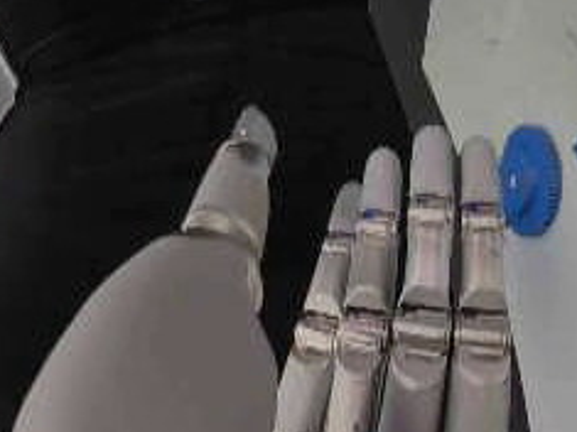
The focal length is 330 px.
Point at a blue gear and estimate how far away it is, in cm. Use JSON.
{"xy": [529, 182], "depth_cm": 16.2}
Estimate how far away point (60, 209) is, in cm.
107.6
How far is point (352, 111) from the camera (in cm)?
97.4
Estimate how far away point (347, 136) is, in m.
0.936
